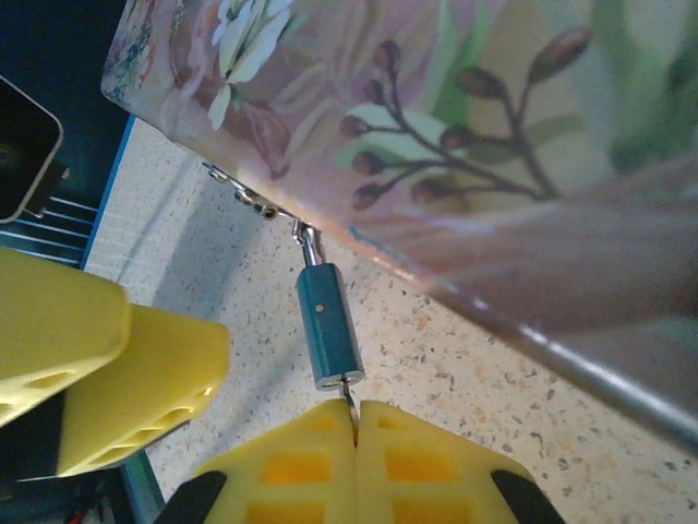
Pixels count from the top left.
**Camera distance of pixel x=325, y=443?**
Somewhere near 2.8 in.

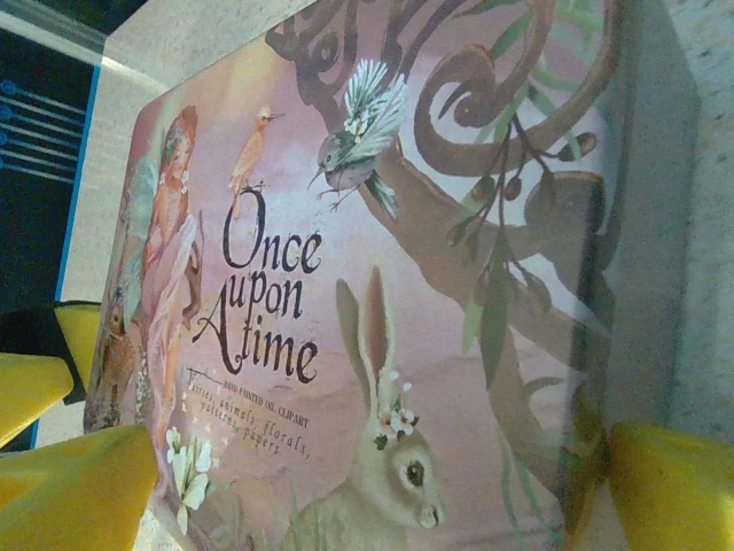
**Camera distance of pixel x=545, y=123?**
Somewhere near 3.1 in.

